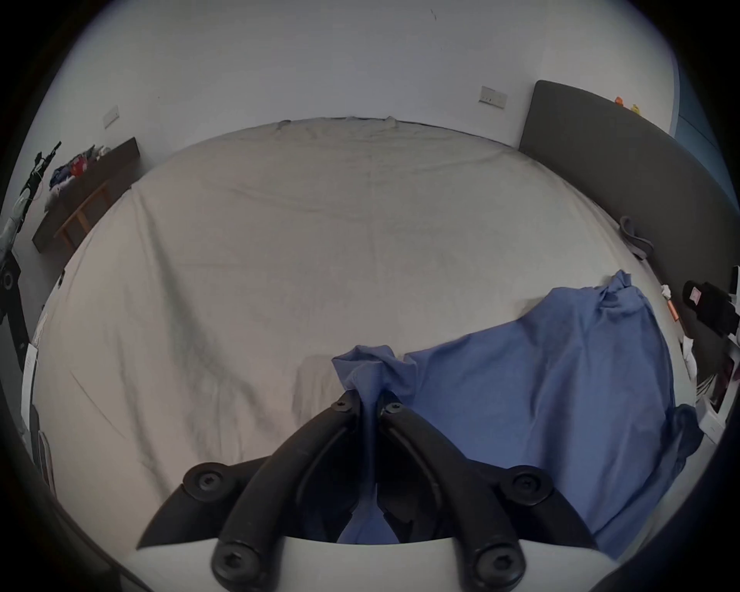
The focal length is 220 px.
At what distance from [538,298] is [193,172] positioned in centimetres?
77.1

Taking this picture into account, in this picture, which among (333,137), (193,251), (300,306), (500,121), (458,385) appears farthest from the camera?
(500,121)

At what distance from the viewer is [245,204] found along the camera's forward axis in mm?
271

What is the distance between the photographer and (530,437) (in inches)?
4.25

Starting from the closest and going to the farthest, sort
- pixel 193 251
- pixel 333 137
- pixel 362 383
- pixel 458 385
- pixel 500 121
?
pixel 362 383
pixel 458 385
pixel 193 251
pixel 333 137
pixel 500 121

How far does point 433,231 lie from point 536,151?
1.208 m

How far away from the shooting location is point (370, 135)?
1.819ft

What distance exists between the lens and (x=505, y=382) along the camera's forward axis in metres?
0.135

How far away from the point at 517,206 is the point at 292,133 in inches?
28.10

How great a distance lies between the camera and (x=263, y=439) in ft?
0.357

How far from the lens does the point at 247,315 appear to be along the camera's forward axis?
16.3cm

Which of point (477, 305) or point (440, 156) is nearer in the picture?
point (477, 305)

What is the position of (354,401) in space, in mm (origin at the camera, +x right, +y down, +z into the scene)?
(-7, 47, 92)

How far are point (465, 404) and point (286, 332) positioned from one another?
13.8cm

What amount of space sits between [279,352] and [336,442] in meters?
0.098

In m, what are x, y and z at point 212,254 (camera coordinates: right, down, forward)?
(-0.180, -0.049, 0.205)

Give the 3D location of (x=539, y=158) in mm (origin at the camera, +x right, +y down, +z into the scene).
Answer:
(895, -732, 779)

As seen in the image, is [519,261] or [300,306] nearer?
[300,306]

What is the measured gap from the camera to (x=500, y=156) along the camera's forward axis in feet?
1.962

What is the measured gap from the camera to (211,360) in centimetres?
13.6

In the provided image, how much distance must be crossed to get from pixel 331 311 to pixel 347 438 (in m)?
0.109

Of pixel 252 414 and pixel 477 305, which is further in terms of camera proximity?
pixel 477 305

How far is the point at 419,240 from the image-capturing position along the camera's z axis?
0.232 metres
